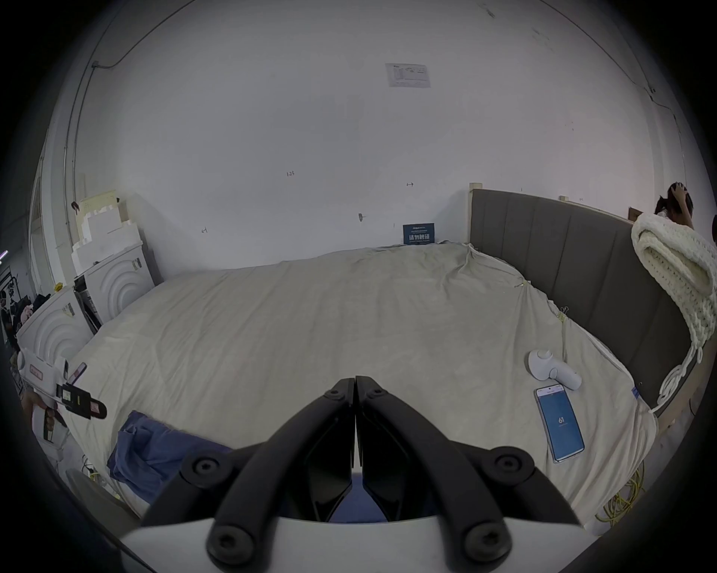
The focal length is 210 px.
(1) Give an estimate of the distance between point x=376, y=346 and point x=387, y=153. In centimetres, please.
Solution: 94.6 cm
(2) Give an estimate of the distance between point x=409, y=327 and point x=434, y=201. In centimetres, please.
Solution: 83.2 cm
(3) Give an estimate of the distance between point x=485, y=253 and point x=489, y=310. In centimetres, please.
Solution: 47.6 cm
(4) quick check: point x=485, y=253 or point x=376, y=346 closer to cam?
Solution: Point x=376, y=346
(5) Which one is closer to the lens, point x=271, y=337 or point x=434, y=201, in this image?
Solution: Point x=271, y=337
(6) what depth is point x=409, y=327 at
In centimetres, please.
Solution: 49.6 cm
